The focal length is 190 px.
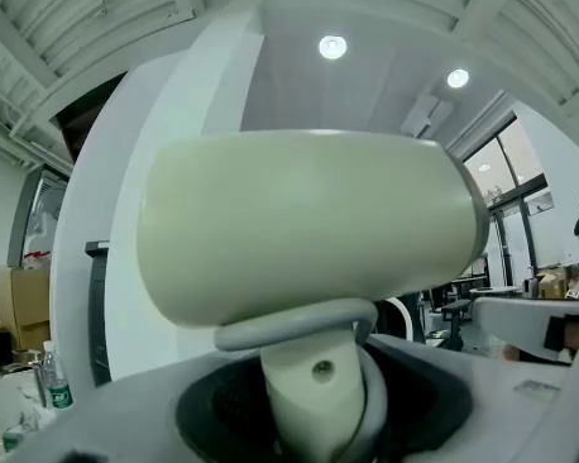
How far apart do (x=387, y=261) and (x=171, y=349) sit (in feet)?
1.377

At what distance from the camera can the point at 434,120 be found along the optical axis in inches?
165.77

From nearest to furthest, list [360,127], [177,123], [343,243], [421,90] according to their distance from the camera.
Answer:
[343,243] < [177,123] < [421,90] < [360,127]

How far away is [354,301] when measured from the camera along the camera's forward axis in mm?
65

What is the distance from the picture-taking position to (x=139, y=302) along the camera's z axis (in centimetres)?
33.4

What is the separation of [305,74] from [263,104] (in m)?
1.347

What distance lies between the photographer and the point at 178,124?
0.456 meters

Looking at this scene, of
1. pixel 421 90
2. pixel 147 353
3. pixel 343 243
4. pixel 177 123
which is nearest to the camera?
pixel 343 243

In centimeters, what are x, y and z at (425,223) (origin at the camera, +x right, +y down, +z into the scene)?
(5.0, -0.4, 6.0)

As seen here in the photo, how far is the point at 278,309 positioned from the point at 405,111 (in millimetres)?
6418

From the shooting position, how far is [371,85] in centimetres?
397.9

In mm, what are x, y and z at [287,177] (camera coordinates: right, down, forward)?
(-1, -18, 63)

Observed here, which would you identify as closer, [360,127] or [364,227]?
[364,227]

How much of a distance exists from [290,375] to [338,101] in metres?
5.856

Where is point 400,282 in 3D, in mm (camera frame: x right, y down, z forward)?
(45, 20, 68)

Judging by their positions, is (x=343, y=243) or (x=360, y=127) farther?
(x=360, y=127)

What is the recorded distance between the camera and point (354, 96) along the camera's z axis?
4359 mm

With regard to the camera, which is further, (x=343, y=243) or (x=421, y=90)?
(x=421, y=90)

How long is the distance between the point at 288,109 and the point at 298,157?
584.9cm

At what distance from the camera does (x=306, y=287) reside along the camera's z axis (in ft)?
0.205

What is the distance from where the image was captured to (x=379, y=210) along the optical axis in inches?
2.37

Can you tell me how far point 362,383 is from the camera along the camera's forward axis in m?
0.063

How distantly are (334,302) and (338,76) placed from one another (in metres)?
5.548
